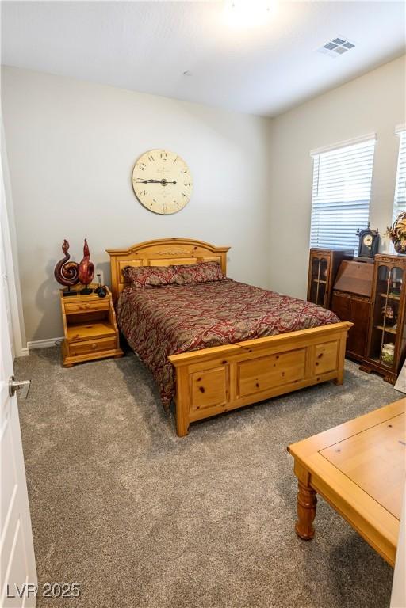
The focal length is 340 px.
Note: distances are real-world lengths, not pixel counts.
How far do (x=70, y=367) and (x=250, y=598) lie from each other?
2.55 m

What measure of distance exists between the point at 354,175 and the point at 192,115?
205cm

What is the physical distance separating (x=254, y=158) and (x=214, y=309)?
112 inches

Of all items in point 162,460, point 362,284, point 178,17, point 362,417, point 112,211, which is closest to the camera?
point 362,417

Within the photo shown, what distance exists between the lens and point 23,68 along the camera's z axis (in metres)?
3.25

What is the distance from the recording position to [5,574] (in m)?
0.85

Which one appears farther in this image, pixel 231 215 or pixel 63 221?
pixel 231 215

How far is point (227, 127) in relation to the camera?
438 centimetres

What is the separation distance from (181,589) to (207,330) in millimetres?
1371

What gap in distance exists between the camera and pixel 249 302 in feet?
10.1

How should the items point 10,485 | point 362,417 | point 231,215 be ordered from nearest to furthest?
point 10,485
point 362,417
point 231,215

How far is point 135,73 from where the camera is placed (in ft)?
10.9

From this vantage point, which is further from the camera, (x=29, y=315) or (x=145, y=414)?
(x=29, y=315)

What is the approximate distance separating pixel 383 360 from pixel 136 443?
7.34ft

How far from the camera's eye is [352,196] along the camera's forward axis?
12.0 ft

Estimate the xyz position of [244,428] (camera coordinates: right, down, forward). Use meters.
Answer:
(0.28, 0.84, 2.27)

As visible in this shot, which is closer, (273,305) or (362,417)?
(362,417)

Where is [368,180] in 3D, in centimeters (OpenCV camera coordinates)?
(169, -126, 345)

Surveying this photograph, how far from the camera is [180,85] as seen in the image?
3609 millimetres

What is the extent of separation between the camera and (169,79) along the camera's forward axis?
346 centimetres

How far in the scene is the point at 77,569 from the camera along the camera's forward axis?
135 centimetres

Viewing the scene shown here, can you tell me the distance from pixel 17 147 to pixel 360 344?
3.89m

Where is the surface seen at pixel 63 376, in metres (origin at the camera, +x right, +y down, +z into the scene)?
(-1.28, 0.66, 3.08)
